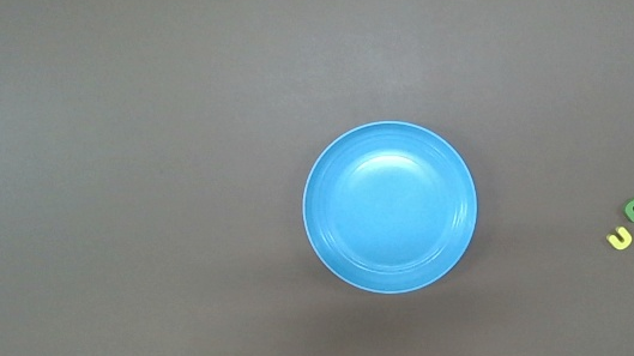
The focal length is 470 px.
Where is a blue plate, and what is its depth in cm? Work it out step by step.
Position in the image: (390, 195)
Endpoints: (303, 207), (476, 207)
Size in the image = 476 - 303 = 173 px
Actual size ≈ 19.6 cm
Distance = focal length × actual size / size in the image = 470 × 19.6 / 173 = 53.2 cm
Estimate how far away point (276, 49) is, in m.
0.52
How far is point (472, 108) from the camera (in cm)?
53.5
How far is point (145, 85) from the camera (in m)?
0.53
